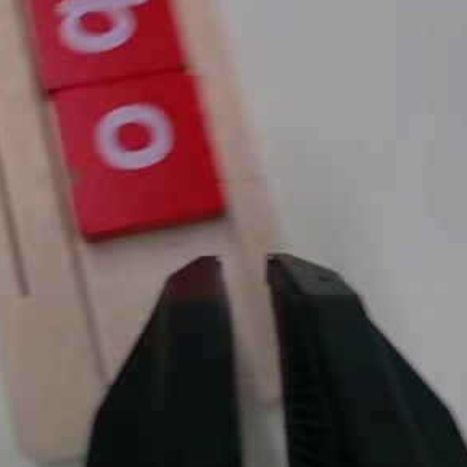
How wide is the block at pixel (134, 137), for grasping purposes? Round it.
3 cm wide.
